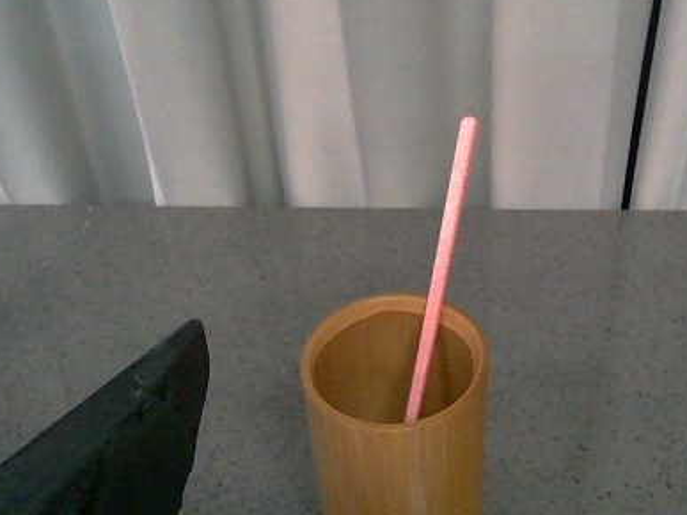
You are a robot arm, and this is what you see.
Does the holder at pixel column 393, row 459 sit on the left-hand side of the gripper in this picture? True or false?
true
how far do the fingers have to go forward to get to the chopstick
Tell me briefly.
18.5 centimeters more.
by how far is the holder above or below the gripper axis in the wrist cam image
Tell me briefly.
Roughly 16.6 centimeters down.
